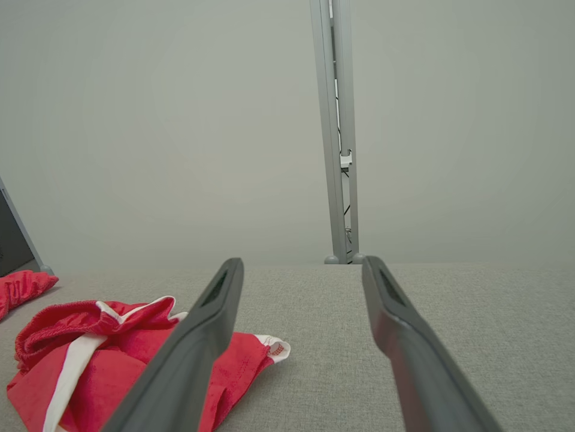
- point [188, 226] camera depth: 0.806 metres
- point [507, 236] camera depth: 0.645 metres
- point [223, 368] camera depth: 0.249 metres
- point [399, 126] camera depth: 0.617 metres
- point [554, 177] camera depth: 0.578 metres
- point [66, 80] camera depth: 0.716 metres
